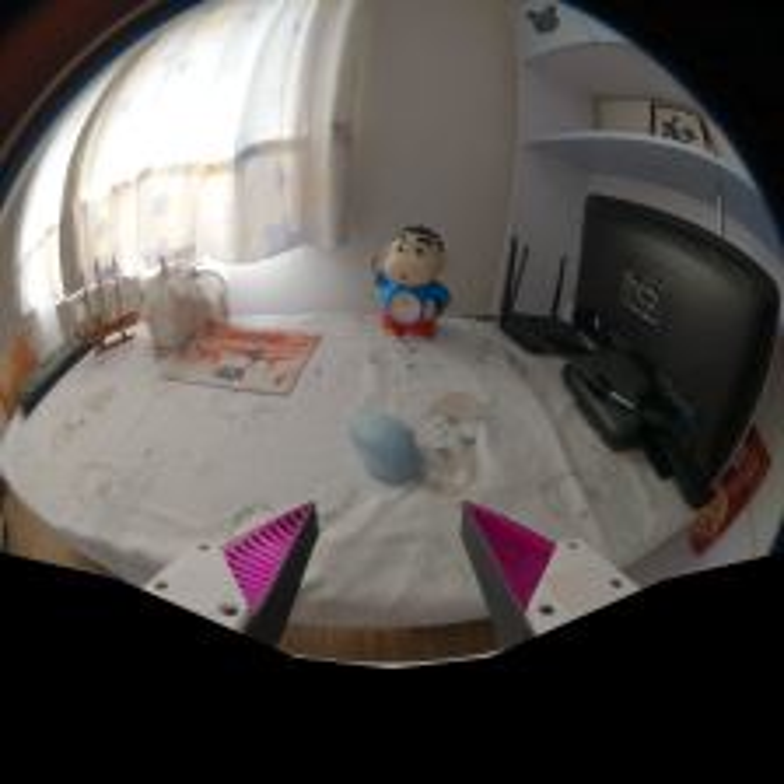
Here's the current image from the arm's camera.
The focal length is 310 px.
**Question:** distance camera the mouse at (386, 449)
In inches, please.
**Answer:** 12.7 in

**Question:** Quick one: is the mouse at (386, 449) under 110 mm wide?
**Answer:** Yes

